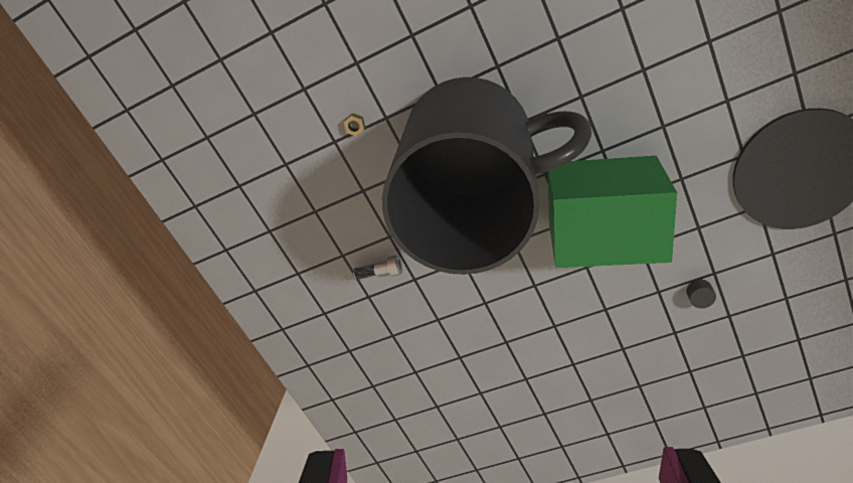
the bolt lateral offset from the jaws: left by 59 millimeters
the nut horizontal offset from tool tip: left by 76 millimeters
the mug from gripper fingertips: 349 millimeters
